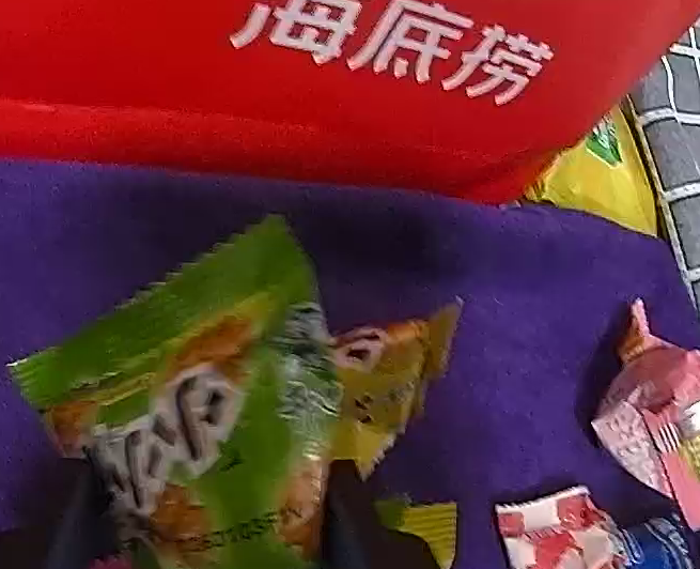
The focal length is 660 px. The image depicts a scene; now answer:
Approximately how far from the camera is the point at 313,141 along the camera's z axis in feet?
0.64

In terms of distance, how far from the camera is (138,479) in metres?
0.10

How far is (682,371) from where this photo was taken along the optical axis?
8.64 inches

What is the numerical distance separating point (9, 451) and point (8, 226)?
0.194 ft

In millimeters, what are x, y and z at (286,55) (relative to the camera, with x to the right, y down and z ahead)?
(-14, -59, 161)

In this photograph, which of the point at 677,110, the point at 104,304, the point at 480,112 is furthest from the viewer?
the point at 677,110

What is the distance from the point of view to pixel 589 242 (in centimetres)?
27.3

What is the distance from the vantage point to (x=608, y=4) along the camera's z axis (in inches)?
6.84

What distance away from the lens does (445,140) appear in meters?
0.21

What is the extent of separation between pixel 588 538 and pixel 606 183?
0.16 metres

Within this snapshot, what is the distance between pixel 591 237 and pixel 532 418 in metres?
0.08

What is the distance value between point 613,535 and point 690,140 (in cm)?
21.9

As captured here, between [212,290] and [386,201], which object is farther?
[386,201]

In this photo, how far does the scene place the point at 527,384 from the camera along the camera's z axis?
248 millimetres

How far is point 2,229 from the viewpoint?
0.15m

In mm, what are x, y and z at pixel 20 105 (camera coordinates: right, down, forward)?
(-81, -47, 147)

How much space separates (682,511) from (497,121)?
0.15 m

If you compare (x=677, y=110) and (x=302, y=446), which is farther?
(x=677, y=110)

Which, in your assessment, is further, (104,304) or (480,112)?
(480,112)

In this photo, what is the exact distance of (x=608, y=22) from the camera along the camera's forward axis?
0.596ft

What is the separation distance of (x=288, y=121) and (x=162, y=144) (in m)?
0.04

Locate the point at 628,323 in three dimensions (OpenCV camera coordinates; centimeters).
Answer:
(12.8, 1.6, 28.0)

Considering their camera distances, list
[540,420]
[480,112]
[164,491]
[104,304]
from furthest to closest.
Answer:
[540,420] → [480,112] → [104,304] → [164,491]
